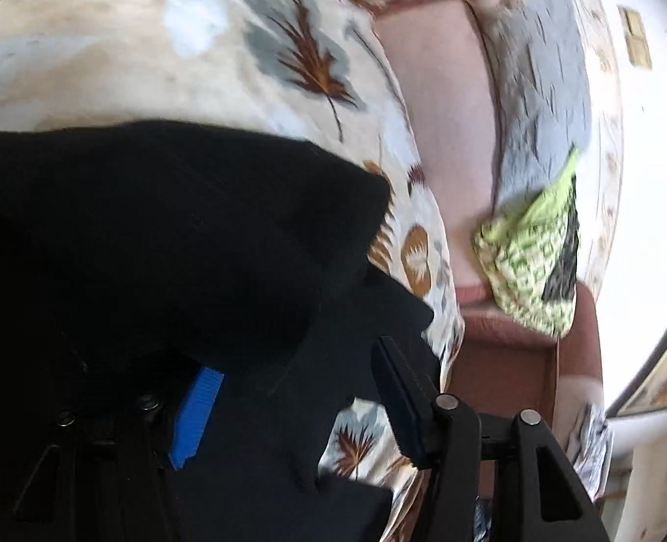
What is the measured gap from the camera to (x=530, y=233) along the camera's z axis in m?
0.514

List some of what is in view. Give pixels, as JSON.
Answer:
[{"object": "black pants", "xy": [157, 247]}, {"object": "cream leaf-print blanket", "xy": [69, 55]}]

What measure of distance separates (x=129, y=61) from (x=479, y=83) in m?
0.545

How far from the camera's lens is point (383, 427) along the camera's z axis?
347 mm

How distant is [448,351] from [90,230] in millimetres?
749

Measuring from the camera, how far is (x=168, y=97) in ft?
0.319

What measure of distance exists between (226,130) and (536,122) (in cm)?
55.8

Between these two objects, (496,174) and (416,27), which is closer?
(416,27)

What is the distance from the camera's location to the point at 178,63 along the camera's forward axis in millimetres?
97

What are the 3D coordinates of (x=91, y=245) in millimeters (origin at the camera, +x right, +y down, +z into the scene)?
(-70, -7, 67)

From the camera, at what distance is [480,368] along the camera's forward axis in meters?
0.807

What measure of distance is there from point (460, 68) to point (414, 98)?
108 mm

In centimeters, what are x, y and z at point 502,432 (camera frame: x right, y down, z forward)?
(5.1, 4.7, 7.0)

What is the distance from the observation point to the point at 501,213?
55.8cm

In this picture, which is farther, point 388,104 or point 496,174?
point 496,174

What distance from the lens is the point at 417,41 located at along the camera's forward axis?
38.6 centimetres

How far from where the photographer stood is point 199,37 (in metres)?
0.102

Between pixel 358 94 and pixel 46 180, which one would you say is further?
pixel 358 94
